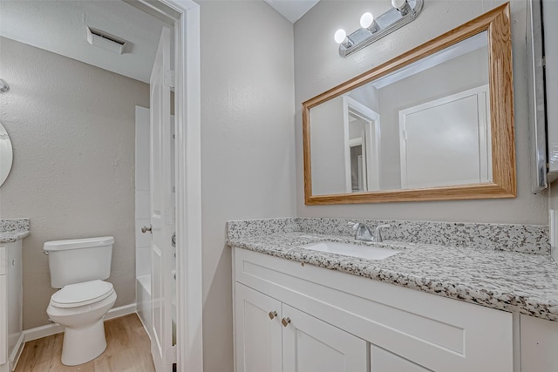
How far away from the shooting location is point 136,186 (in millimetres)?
2475

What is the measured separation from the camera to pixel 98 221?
225 cm

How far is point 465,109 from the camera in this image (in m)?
1.02

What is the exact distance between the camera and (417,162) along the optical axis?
1170 mm

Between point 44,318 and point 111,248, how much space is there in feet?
2.27

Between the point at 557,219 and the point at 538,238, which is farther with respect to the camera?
the point at 538,238

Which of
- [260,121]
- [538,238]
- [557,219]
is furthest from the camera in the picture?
[260,121]

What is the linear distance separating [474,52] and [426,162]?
1.54 ft

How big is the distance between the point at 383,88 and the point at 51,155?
259 cm

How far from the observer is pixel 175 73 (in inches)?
49.8

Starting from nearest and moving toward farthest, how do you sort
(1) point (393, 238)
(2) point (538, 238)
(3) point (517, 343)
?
(3) point (517, 343), (2) point (538, 238), (1) point (393, 238)

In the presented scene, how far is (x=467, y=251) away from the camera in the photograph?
917mm

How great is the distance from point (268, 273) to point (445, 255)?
68 centimetres

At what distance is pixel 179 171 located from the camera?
47.4 inches

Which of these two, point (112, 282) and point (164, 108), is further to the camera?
point (112, 282)

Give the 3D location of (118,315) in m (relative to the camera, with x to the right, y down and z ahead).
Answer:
(-1.52, 1.22, 2.31)

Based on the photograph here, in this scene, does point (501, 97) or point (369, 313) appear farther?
point (501, 97)

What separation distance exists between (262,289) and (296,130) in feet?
3.58

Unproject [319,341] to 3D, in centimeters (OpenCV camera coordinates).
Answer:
(14, 54, 86)

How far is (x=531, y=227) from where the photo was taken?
848 mm

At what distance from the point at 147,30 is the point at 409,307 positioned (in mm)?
2361

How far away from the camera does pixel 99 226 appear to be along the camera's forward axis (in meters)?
2.25

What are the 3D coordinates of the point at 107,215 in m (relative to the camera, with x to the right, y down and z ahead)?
(-1.61, 0.28, 2.30)
